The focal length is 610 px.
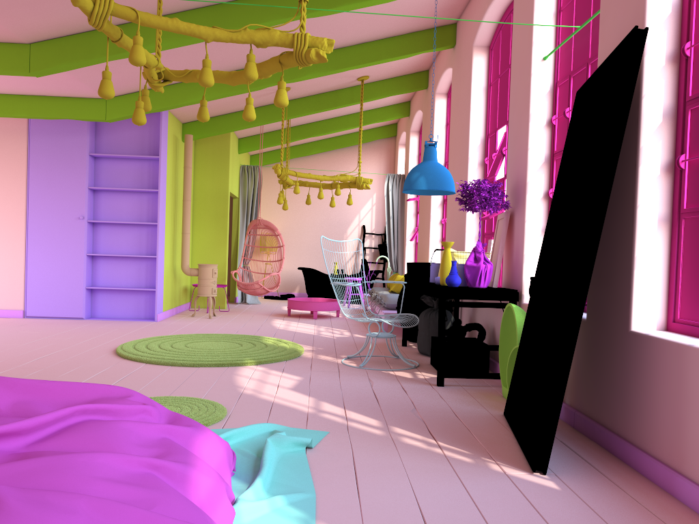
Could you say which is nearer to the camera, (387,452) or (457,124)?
(387,452)

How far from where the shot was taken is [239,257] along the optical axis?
39.4 ft

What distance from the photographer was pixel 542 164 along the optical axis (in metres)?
5.01

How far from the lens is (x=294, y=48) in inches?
153

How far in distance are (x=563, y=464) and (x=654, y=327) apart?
2.90 ft

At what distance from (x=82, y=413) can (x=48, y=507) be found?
768 mm

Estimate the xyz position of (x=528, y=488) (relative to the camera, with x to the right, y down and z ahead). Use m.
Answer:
(0.83, 1.02, 2.82)

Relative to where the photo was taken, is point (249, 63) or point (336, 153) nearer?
point (249, 63)

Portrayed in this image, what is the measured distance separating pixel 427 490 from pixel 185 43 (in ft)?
15.9

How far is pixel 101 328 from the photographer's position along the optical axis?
774cm

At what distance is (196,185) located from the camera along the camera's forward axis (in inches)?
423

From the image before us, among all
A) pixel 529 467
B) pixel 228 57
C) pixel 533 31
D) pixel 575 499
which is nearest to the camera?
pixel 575 499

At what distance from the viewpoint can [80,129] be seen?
27.8ft

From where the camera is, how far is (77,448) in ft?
6.83

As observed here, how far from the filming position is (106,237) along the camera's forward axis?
8.77 m

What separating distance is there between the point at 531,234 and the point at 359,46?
4077 millimetres

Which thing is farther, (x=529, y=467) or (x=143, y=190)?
(x=143, y=190)

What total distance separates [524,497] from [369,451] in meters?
0.87

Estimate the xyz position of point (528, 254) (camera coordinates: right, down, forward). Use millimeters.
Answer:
(1486, -117, 5021)

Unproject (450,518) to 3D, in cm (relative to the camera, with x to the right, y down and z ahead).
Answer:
(41, 102, 246)

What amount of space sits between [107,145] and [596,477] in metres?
7.95

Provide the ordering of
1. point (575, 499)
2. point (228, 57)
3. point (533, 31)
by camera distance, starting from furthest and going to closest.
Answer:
point (228, 57), point (533, 31), point (575, 499)

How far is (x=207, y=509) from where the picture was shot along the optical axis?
7.09 feet
